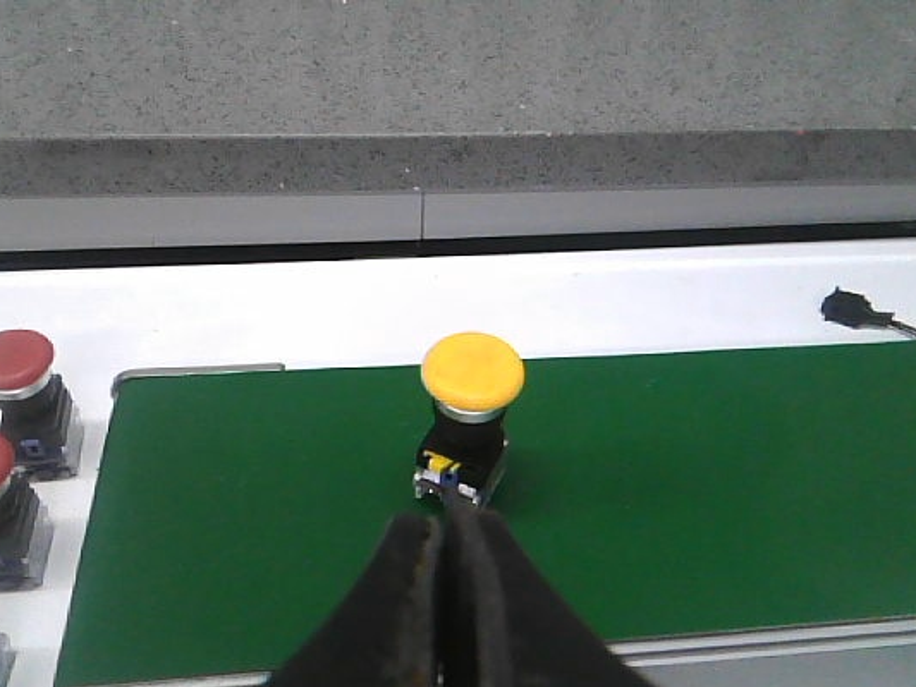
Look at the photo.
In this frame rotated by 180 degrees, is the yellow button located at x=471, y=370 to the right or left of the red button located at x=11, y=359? left
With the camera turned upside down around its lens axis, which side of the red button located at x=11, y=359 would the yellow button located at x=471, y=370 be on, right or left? left
